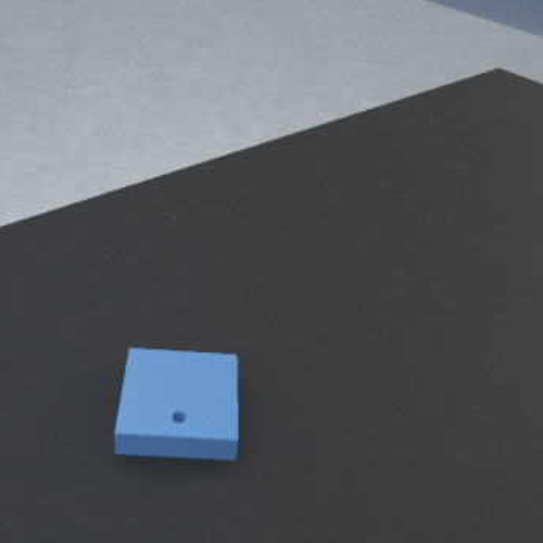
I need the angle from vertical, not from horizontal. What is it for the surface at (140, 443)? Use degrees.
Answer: About 1°
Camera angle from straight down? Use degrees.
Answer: About 53°
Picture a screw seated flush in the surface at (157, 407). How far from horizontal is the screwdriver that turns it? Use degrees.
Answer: About 90°
